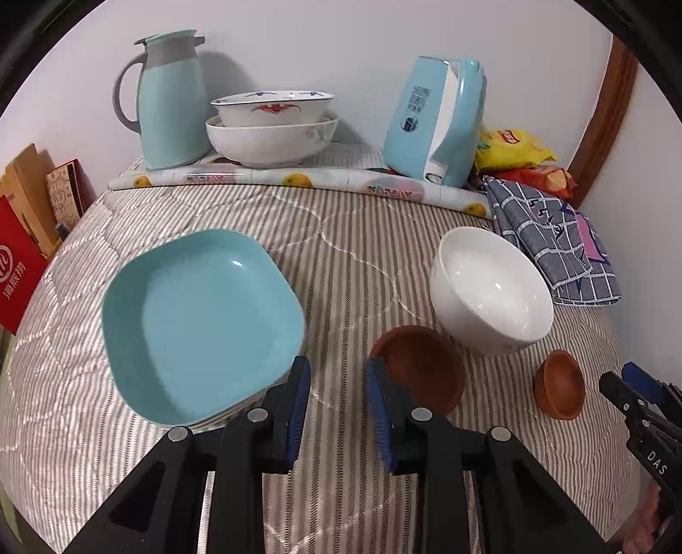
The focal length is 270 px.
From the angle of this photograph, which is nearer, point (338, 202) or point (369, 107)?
point (338, 202)

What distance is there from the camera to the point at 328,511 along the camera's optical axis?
0.12 meters

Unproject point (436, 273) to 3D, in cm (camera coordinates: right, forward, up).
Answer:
(7.3, 19.4, 0.4)

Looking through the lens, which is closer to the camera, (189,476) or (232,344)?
(189,476)

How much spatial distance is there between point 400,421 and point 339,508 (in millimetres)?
118

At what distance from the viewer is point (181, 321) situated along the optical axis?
0.18m

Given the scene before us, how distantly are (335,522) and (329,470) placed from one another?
0.04 meters

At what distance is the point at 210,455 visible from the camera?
0.06 m

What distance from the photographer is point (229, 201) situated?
0.30 m

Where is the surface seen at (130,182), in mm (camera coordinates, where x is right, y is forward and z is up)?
(-331, 305, 158)

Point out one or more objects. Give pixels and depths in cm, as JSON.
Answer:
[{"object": "thermos jug", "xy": [170, 105], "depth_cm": 27.6}, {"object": "blue kettle", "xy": [434, 122], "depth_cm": 30.0}]

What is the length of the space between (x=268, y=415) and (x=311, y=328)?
135mm

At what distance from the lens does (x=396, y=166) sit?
37.7cm

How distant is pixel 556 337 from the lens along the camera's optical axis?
237 mm

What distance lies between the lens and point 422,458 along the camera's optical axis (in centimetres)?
6.1

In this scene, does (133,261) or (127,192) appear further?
(127,192)

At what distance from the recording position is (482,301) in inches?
9.15

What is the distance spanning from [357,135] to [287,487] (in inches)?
20.86
